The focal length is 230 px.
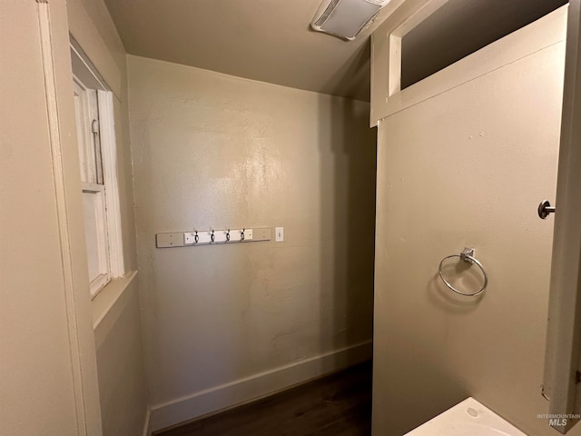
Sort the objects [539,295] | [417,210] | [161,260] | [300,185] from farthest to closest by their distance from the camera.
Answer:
[300,185] > [161,260] > [417,210] > [539,295]

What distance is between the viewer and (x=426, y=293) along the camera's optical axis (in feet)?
3.48

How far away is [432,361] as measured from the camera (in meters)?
1.04

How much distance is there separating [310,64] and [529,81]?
3.74 ft

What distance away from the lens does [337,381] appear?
6.61ft

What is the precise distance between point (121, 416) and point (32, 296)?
0.98 metres

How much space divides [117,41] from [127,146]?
53cm

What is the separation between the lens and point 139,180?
1454mm

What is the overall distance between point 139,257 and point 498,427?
1854 millimetres

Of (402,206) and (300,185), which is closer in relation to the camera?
(402,206)

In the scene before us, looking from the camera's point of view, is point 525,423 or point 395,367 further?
point 395,367

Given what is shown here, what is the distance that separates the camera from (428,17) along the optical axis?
1085 mm

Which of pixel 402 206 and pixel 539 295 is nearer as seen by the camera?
pixel 539 295

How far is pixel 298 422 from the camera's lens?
5.33ft

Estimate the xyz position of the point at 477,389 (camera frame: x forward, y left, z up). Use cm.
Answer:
(88, -71, -64)

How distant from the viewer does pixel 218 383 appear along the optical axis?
1712 millimetres

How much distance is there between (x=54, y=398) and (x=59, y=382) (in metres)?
0.03

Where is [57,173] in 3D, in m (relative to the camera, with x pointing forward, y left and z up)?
(0.53, 0.53, 0.10)

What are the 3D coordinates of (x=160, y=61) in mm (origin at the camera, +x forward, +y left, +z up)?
(1459, 810, 973)

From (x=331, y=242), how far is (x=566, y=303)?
68.6 inches

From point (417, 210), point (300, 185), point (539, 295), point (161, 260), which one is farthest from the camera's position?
point (300, 185)

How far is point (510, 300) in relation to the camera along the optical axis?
31.5 inches

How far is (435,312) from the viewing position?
1.02 meters
